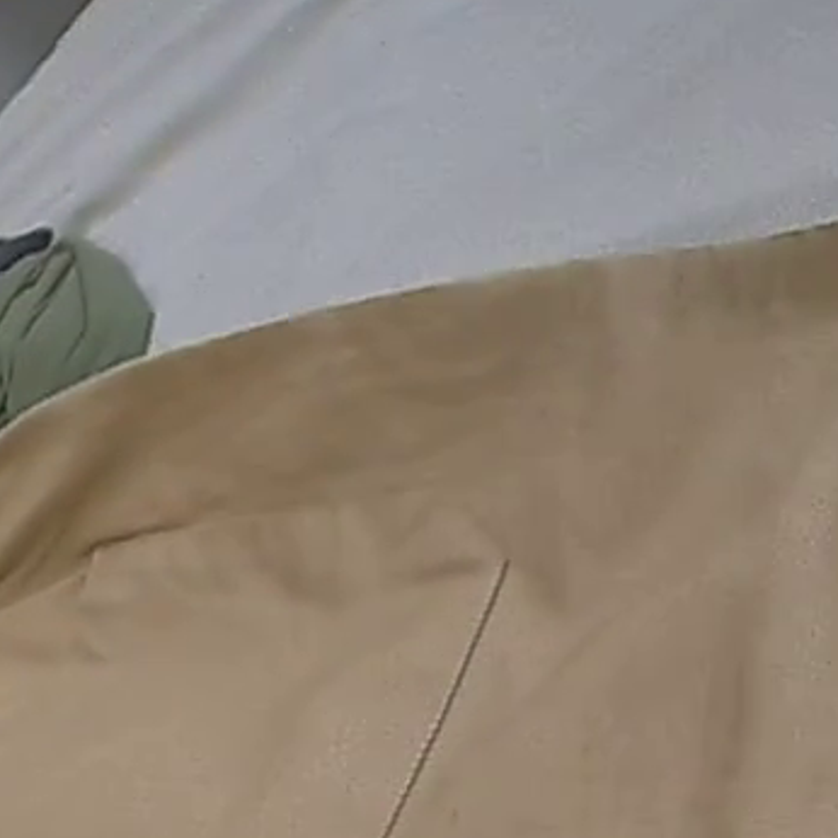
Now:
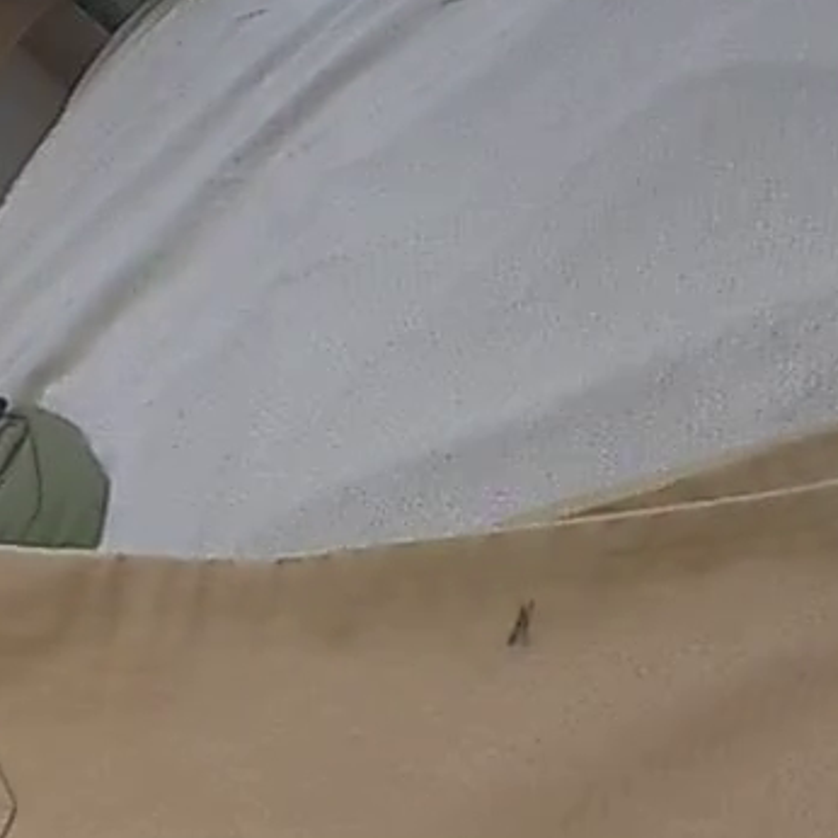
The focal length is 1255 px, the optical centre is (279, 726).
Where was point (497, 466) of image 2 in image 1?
hidden
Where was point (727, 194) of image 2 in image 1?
[801, 63]
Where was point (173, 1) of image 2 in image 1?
out of view
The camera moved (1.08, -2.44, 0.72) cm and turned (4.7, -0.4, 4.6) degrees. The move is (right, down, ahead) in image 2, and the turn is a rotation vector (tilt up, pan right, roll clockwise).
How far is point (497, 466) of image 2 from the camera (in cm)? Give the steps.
Same point in image 1: hidden, so can't triangulate
Depth: about 32.2 cm
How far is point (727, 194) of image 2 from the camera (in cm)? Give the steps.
Same point in image 1: (801, 63)
Lens distortion: too large to triangulate
Depth: about 31.8 cm
